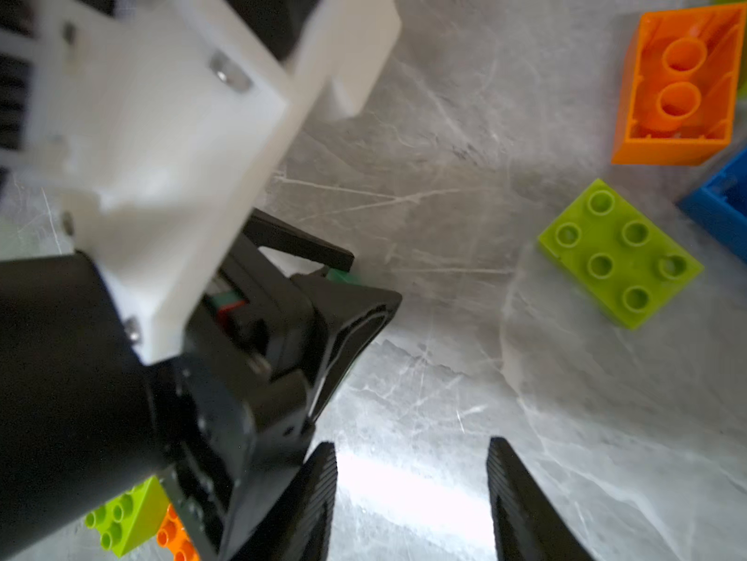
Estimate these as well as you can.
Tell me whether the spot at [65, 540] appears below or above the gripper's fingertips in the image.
Below.
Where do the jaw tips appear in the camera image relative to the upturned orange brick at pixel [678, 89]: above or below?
Below.
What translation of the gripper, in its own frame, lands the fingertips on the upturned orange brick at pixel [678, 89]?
Right 10.1 cm / up 9.4 cm / forward 7.2 cm.
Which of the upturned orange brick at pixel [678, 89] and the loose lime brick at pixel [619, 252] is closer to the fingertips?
The loose lime brick.
